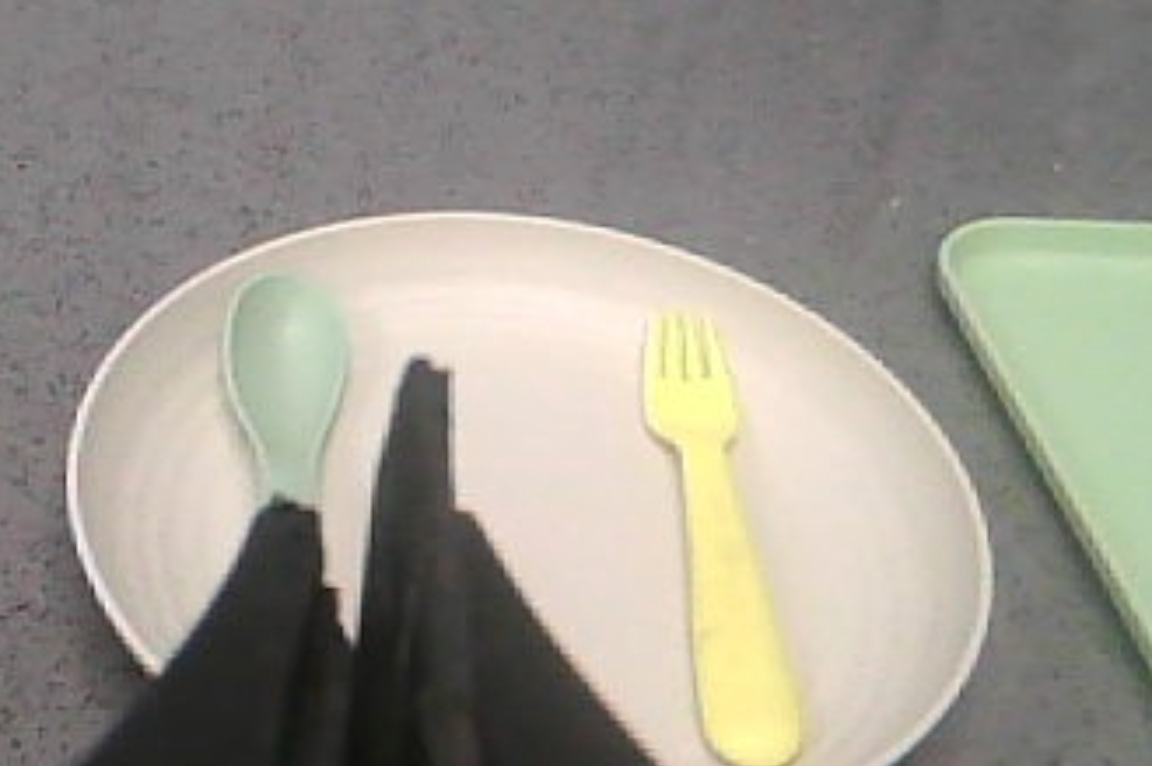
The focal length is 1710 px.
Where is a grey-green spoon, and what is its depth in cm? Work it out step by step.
Position in the image: (285, 320)
Endpoints: (225, 389), (341, 389)
Apparent size = 341 - 225 = 116 px
Physical size ~ 3.2 cm
Distance = focal length * physical size / apparent size = 1710 * 3.2 / 116 = 47.2 cm
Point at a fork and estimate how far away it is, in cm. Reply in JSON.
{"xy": [751, 704], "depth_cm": 38.8}
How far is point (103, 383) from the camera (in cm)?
43.6
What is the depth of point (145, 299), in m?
0.520
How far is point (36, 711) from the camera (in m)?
0.387
